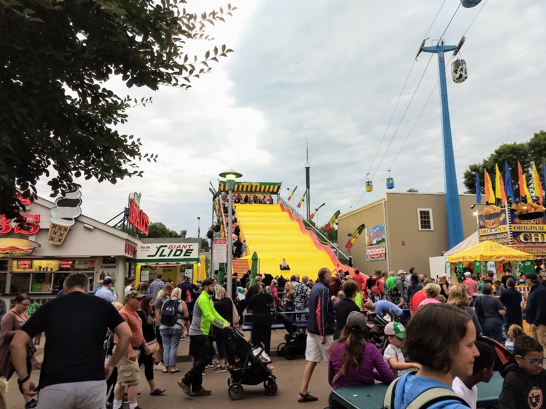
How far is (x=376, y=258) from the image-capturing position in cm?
2769

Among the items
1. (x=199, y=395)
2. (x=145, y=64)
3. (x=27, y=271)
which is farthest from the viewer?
(x=27, y=271)

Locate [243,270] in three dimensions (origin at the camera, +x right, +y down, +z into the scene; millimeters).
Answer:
(-1686, 3755, 22359)

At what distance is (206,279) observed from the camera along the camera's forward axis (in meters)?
8.00

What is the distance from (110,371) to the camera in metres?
3.61

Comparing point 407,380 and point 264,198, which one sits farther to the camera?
point 264,198

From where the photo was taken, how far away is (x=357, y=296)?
33.8ft

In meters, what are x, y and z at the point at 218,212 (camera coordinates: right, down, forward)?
(-5.27, 0.80, 38.25)

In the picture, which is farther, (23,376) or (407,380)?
(23,376)

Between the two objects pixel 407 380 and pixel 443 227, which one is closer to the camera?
pixel 407 380

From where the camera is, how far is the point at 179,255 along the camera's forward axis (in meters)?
20.9

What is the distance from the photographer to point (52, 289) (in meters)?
18.0

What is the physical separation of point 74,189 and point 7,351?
267cm

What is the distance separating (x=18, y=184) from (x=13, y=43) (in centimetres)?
137

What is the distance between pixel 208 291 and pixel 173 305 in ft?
2.71

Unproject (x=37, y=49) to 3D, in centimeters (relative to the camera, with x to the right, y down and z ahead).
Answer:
(-220, -145, 370)

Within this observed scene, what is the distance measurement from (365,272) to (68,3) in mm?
28998

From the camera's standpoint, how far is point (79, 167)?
443 cm

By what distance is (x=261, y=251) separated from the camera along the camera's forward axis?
26.2m

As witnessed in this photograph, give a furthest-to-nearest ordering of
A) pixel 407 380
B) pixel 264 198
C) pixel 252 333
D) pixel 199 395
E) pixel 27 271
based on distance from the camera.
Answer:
1. pixel 264 198
2. pixel 27 271
3. pixel 252 333
4. pixel 199 395
5. pixel 407 380

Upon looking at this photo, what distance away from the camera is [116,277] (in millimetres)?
18891

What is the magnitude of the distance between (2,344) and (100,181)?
293cm

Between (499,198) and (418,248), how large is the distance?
7173mm
